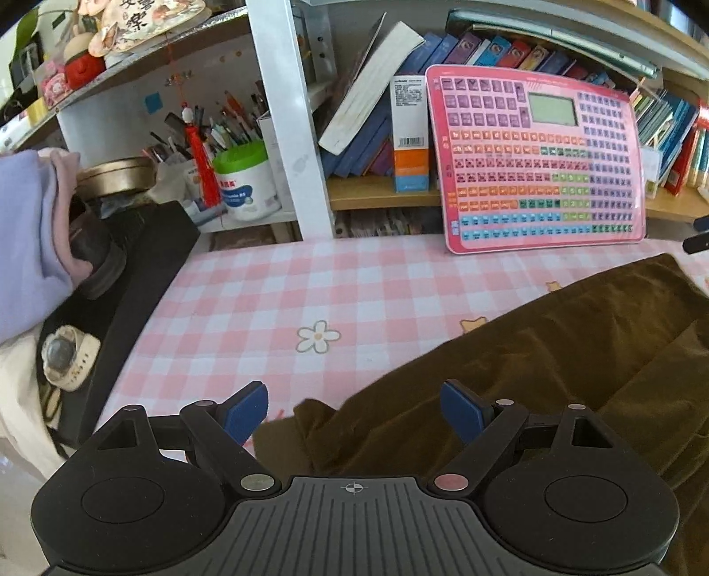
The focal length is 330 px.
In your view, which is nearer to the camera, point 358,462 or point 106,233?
point 358,462

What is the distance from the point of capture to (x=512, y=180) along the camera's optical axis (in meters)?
0.316

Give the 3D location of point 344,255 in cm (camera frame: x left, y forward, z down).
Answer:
(1.3, 37.0, -5.7)

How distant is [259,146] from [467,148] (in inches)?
10.95

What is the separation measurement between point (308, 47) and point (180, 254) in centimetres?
39.8

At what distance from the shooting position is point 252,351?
28.6cm

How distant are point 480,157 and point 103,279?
44.0 centimetres

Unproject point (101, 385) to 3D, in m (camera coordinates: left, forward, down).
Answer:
(0.254, 0.252, 0.080)

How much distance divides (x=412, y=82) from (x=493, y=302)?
24.1 cm

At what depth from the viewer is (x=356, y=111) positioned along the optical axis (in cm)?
28.7

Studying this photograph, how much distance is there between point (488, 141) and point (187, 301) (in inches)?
14.94

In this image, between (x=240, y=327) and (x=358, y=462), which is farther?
(x=240, y=327)

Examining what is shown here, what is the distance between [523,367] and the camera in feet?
0.717

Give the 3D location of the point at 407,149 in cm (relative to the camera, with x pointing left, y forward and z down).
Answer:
(-5.8, 34.0, -17.5)

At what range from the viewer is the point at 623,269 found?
11.47 inches

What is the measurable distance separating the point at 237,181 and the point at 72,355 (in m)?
0.302

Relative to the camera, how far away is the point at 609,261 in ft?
1.030

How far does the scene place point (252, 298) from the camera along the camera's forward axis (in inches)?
13.30

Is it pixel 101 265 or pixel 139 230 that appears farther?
pixel 139 230

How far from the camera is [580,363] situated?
0.215m

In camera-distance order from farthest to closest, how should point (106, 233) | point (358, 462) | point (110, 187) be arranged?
point (110, 187) → point (106, 233) → point (358, 462)

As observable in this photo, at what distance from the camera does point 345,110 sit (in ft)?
0.934

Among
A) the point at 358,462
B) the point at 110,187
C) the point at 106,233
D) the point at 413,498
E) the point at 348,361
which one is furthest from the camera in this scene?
the point at 110,187
